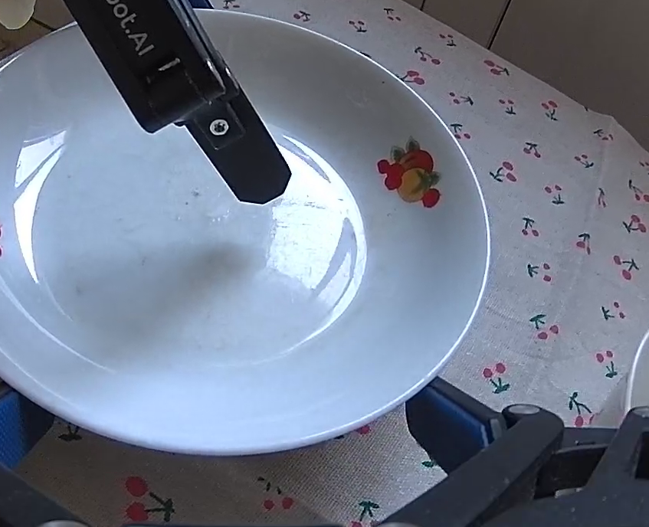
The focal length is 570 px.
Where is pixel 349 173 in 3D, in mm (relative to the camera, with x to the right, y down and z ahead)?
(9, -30, 191)

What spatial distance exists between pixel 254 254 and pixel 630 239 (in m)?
0.208

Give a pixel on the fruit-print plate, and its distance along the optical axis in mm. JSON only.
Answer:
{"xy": [189, 296], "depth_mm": 157}

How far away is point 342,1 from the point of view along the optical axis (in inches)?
13.06

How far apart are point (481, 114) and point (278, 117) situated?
14.4 centimetres

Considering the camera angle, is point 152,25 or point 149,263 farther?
point 149,263

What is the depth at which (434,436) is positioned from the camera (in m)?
0.119

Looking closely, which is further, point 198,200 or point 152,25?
point 198,200

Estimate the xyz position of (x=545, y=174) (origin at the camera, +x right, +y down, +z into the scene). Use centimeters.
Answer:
(11.7, -4.5, 28.1)

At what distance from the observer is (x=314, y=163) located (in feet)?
0.632

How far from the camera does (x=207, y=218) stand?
0.171m

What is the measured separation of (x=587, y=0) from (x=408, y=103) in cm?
43.4

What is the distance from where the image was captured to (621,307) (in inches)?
9.48

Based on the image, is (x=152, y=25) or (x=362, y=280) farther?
(x=362, y=280)

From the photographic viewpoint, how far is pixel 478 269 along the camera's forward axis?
14.9 centimetres

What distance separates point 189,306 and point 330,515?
0.078 meters

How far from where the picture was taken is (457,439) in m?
0.108

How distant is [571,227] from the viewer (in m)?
0.261
